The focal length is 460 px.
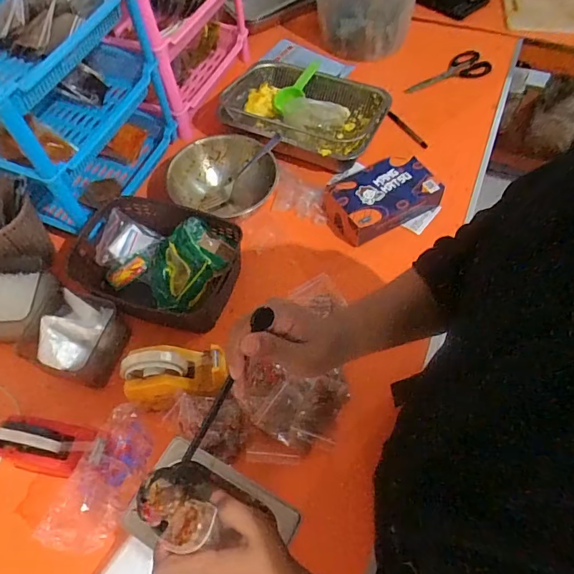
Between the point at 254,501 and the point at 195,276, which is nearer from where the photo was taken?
the point at 254,501

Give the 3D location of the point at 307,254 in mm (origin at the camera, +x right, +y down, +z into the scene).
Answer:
(37, -57, 809)

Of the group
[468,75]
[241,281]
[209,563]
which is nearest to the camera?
[209,563]

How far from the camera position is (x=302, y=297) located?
2.454 feet

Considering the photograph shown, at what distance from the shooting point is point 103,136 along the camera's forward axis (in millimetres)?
840

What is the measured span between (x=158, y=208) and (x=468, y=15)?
0.90 m

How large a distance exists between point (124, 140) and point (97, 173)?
0.281 ft

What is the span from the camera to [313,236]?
2.697 feet

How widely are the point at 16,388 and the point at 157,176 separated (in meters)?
0.48

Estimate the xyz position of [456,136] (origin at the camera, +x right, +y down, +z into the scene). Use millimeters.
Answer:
(380, -337, 1036)

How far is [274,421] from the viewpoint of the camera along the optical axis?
2.105 ft

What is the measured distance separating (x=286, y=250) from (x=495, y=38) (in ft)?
2.56

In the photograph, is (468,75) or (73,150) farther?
(468,75)

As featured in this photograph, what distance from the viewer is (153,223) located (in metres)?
0.81

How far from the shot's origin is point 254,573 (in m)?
0.40

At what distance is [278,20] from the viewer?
1.09 m

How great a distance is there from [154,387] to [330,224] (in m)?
0.41

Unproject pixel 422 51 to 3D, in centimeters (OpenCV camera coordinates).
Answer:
(33.2, -57.9, 113.5)

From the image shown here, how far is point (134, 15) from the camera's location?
2.445ft

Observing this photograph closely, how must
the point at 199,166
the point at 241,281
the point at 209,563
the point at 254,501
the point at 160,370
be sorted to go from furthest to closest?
the point at 199,166 > the point at 241,281 > the point at 160,370 > the point at 254,501 > the point at 209,563

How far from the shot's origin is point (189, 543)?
397mm

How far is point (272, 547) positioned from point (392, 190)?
59.2 cm

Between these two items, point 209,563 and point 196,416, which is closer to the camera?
point 209,563
